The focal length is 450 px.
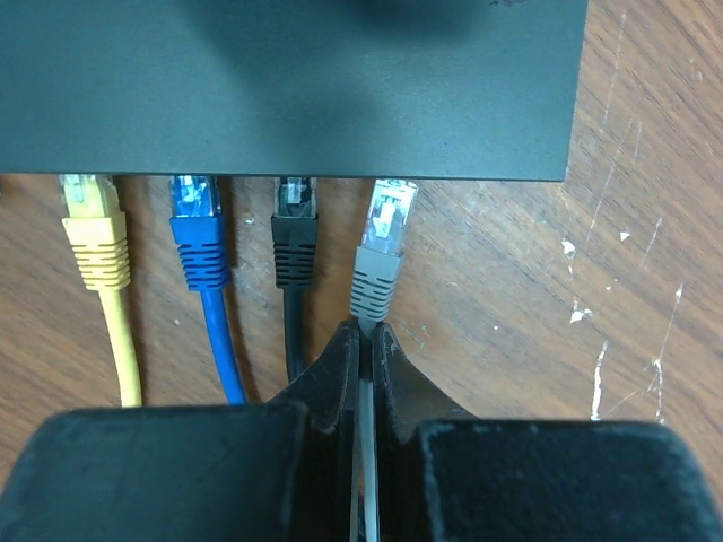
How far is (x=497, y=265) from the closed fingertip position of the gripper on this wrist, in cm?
4.9

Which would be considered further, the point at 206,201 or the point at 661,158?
the point at 661,158

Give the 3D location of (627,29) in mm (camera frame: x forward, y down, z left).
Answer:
(132, -75, -77)

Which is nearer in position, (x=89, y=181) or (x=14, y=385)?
(x=89, y=181)

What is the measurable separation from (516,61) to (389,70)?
0.103 feet

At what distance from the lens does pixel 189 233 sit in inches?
4.88

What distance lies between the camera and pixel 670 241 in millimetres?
152

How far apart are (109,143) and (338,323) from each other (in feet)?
0.275

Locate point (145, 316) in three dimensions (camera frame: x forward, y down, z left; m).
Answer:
(0.146, 0.013, 0.074)

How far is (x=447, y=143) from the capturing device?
0.373ft

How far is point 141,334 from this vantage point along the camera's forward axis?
0.483 ft

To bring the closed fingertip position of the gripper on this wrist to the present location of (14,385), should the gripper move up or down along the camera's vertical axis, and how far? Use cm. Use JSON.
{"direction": "down", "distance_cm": 1.9}

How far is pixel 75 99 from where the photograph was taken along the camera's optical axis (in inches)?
4.17

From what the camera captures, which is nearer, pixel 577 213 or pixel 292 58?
pixel 292 58

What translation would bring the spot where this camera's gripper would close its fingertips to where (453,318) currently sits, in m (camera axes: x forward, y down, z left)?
(0.004, -0.004, -0.030)

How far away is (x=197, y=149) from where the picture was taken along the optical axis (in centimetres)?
11.0

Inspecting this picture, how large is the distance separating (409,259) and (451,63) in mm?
61

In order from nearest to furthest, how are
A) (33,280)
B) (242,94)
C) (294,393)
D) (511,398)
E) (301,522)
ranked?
(301,522), (294,393), (242,94), (33,280), (511,398)

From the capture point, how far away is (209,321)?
137 millimetres

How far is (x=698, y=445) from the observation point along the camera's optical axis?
0.177 m

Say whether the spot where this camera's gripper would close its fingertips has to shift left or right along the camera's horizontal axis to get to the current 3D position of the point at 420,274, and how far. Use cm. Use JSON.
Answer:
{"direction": "right", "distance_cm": 1.8}

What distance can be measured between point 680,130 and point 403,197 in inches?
3.77

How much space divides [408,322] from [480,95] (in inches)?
2.99

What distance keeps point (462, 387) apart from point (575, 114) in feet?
0.325

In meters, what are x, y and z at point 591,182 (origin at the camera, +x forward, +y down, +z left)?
(0.144, -0.031, -0.072)

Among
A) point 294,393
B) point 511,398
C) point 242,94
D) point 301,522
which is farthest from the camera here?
point 511,398

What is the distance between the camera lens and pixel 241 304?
147 mm
